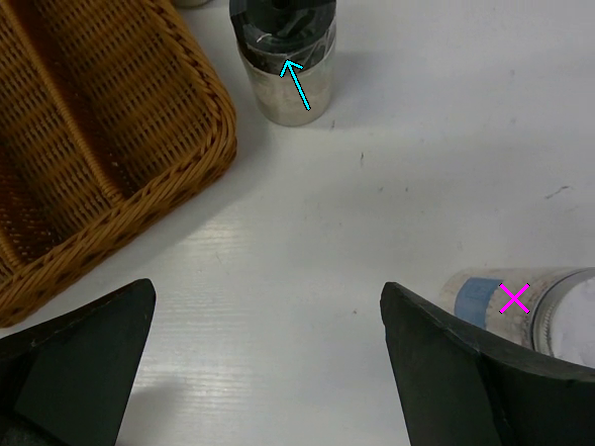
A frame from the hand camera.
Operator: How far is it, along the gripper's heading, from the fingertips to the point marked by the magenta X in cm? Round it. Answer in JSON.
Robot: {"answer_cm": 2}
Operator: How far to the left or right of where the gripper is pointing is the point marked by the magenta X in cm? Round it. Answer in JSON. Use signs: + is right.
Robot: {"right_cm": 12}
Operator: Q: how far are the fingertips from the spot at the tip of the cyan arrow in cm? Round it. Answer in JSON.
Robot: {"answer_cm": 15}
